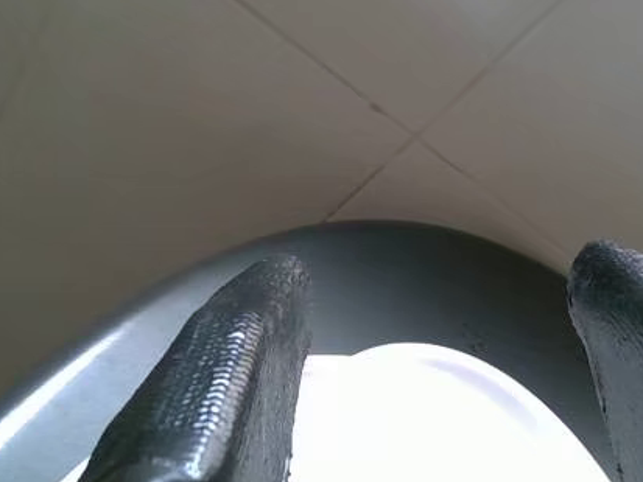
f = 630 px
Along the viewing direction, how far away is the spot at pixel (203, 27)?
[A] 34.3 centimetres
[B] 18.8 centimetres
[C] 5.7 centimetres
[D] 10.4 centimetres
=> [A] 34.3 centimetres
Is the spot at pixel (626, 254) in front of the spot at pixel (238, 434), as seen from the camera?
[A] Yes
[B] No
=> [B] No
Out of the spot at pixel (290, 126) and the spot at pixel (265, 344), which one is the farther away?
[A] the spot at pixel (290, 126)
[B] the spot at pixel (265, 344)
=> [A] the spot at pixel (290, 126)
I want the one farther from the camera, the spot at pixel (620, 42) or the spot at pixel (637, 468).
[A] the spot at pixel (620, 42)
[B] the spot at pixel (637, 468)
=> [A] the spot at pixel (620, 42)
